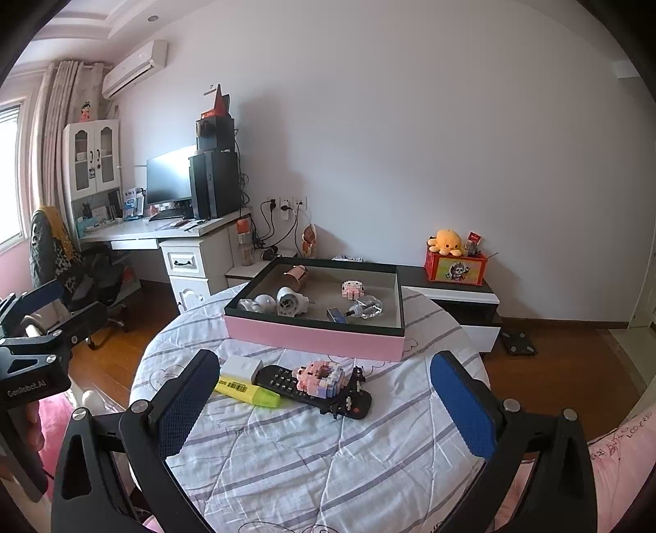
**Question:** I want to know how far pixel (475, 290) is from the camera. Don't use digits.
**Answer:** one hundred fourteen centimetres

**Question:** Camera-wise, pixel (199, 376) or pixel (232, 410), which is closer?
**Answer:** pixel (199, 376)

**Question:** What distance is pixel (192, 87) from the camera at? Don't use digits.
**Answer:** one hundred twenty-two centimetres

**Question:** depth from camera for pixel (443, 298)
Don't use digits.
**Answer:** one hundred ten centimetres

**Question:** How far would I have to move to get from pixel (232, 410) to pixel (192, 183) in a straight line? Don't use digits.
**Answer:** one hundred twenty-six centimetres

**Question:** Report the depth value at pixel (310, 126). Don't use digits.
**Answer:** one hundred twenty-three centimetres

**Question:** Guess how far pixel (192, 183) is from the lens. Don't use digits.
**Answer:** one hundred fifteen centimetres

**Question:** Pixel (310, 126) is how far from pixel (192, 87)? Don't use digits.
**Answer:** one hundred centimetres

